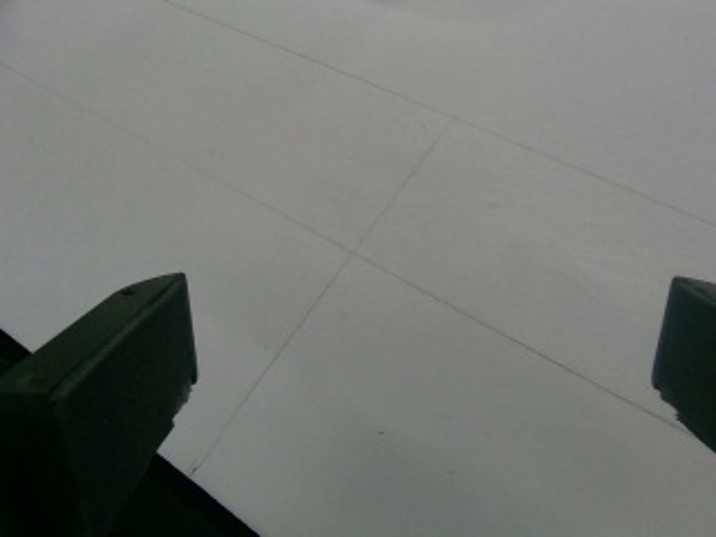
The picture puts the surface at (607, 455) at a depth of 170 millimeters.
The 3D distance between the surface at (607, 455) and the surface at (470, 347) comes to 61 millimeters.
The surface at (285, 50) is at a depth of 282 millimeters.
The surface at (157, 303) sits 83 millimeters from the camera.
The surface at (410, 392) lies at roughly 186 millimeters from the camera.
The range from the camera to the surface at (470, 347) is 192 millimeters.
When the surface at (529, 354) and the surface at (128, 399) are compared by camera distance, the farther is the surface at (529, 354).
